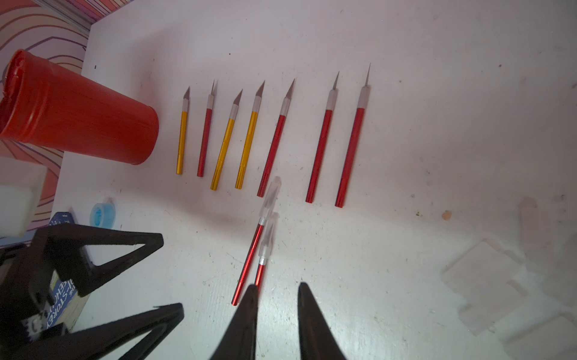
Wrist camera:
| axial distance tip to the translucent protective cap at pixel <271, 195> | 6 inches |
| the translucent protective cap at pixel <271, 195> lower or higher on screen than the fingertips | Higher |
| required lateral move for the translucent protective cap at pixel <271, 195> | Left |
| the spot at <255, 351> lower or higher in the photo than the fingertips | Lower |
